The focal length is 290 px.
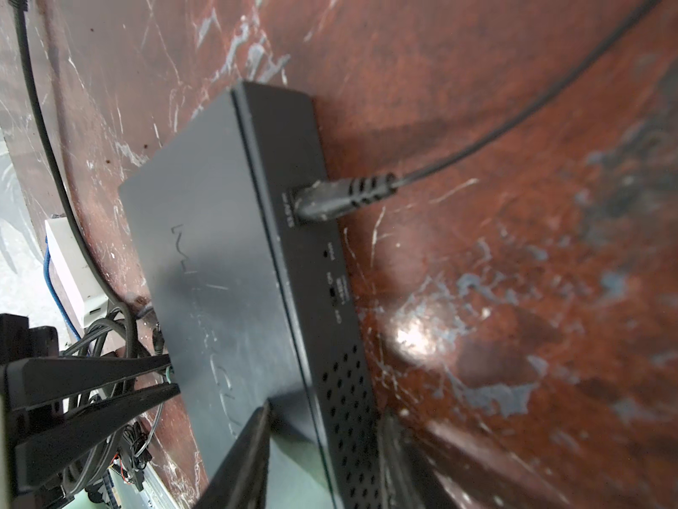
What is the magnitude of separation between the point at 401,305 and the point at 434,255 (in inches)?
0.67

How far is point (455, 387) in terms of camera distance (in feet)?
0.26

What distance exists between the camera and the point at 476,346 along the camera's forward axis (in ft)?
0.24

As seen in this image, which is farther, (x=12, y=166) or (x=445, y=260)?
(x=12, y=166)

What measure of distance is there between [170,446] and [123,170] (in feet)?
0.84

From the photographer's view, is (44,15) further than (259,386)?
Yes

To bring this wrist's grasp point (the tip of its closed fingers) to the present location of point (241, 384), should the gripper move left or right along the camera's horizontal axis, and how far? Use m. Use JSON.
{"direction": "left", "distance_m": 0.026}

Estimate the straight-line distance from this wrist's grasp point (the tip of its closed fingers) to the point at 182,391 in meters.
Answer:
0.08

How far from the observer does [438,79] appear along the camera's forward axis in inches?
2.52

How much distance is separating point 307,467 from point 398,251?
65 millimetres

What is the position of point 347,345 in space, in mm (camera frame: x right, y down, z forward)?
(2, 25, 86)

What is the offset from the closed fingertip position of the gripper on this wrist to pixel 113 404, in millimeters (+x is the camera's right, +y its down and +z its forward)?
(-110, 22, 48)

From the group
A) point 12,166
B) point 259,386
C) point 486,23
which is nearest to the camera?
point 486,23

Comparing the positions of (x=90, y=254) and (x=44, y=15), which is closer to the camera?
(x=44, y=15)

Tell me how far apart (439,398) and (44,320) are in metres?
0.86

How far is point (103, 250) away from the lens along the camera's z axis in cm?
25.6

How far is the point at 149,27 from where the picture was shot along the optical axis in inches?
4.88

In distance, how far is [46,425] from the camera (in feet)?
0.42

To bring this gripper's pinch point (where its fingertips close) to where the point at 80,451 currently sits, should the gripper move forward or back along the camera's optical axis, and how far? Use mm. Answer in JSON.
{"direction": "forward", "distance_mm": 34}

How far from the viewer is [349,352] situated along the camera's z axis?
0.09m

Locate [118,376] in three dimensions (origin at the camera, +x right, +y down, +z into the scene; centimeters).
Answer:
(-11.9, 6.1, 14.6)

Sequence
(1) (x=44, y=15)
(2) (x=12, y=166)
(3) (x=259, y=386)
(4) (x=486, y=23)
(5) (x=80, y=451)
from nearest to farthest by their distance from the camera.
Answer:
(4) (x=486, y=23)
(3) (x=259, y=386)
(5) (x=80, y=451)
(1) (x=44, y=15)
(2) (x=12, y=166)

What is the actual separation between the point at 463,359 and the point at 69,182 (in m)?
0.37

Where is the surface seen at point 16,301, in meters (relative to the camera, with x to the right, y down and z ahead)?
(-0.674, 0.091, 0.554)

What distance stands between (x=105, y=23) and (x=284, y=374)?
0.20 meters

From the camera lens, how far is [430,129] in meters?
0.07

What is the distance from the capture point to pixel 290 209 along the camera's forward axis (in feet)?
0.24
